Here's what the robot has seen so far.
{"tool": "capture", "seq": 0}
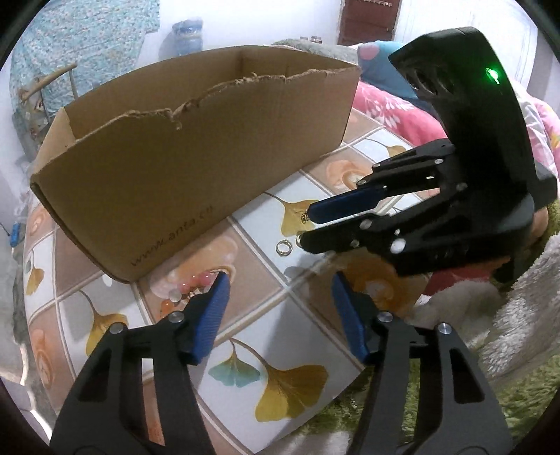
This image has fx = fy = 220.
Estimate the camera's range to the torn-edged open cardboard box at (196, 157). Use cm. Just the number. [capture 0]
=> 11.4
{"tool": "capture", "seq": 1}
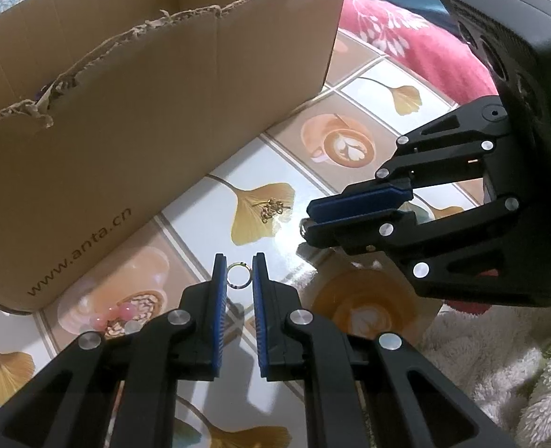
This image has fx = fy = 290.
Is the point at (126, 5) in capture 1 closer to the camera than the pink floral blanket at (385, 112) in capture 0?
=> Yep
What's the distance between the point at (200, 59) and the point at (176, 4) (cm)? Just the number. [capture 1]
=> 25.6
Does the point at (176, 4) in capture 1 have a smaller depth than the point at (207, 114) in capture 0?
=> Nope
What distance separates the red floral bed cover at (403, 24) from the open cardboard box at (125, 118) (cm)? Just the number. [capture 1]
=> 40.9
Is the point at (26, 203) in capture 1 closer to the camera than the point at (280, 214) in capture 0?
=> Yep
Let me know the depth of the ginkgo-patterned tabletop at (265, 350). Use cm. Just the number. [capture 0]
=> 11.7
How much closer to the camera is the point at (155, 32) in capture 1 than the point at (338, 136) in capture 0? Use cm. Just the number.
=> 17.1
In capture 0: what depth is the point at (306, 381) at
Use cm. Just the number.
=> 10.4
